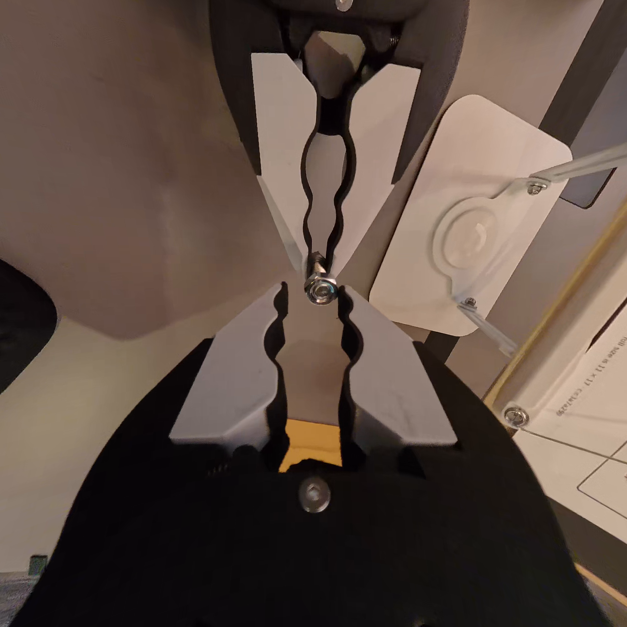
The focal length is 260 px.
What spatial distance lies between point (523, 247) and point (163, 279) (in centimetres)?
39.9

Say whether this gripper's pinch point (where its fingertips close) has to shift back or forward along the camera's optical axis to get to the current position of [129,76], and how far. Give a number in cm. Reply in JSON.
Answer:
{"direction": "forward", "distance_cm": 4.3}

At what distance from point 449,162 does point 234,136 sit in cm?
20.2

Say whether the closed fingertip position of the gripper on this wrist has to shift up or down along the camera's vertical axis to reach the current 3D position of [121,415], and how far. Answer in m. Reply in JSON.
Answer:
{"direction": "down", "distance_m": 0.135}

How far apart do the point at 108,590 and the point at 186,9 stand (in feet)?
0.993

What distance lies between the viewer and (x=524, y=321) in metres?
0.362

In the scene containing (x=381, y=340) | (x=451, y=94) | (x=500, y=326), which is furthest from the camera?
(x=500, y=326)

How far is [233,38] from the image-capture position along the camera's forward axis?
0.095m

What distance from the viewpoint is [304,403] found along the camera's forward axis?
353mm

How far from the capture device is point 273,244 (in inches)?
10.37

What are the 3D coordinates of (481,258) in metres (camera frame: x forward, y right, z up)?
(0.299, 0.191, 0.062)

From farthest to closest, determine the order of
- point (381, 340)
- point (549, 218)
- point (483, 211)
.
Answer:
1. point (549, 218)
2. point (483, 211)
3. point (381, 340)

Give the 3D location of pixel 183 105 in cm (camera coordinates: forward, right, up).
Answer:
(20.8, -10.3, 16.5)

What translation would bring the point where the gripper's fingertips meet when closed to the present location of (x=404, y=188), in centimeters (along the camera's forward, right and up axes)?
(11.0, 9.0, 11.0)

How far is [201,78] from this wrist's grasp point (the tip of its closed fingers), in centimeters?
19.5

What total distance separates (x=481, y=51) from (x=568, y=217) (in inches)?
8.13

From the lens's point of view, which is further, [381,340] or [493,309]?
[493,309]

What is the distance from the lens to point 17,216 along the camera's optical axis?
0.714ft

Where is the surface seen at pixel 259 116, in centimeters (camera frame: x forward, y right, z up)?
(10.8, -2.2, 8.1)

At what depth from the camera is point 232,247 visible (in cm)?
25.7

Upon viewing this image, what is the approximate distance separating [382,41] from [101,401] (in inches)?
15.35

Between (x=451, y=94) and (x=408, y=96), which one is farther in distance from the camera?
(x=451, y=94)

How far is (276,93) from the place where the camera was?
4.10 inches

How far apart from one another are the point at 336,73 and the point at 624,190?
0.358 metres

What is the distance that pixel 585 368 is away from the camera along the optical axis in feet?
0.474

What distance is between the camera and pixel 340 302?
5.01 inches

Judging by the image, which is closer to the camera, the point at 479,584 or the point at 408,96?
the point at 479,584
